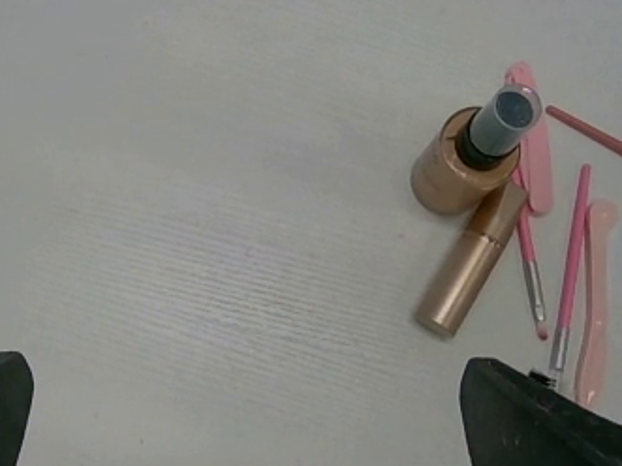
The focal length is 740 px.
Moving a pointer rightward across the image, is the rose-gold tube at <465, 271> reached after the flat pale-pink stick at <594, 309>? no
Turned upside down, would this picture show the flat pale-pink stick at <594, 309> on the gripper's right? no
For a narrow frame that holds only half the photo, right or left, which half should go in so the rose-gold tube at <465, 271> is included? right
